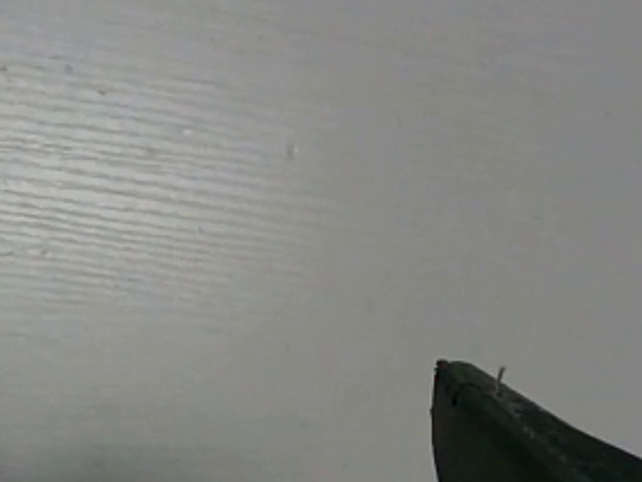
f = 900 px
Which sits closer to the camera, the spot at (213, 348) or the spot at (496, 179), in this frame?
spot at (213, 348)
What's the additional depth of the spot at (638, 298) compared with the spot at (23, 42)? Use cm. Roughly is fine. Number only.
8
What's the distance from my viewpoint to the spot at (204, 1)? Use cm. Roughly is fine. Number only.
28
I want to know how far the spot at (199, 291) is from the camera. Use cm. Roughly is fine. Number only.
27
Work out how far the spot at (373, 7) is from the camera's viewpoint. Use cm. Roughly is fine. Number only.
30
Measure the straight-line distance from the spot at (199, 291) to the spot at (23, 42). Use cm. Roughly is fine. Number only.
9
